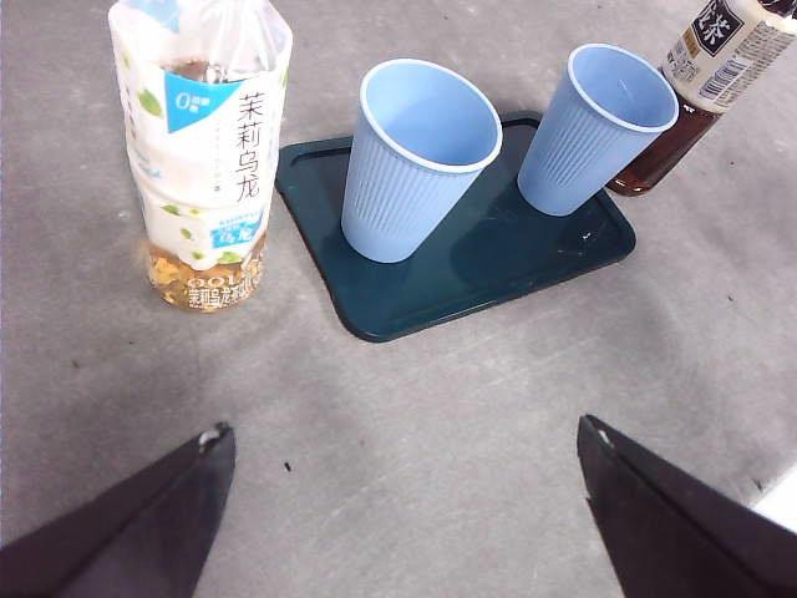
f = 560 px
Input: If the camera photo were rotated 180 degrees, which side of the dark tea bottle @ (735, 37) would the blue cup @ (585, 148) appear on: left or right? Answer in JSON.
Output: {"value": "right"}
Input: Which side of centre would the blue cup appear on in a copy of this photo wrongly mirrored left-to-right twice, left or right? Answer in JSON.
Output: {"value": "right"}
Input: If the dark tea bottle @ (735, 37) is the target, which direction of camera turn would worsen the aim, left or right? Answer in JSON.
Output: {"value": "left"}
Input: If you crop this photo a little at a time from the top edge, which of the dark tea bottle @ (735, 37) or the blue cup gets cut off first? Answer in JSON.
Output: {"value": "the dark tea bottle"}
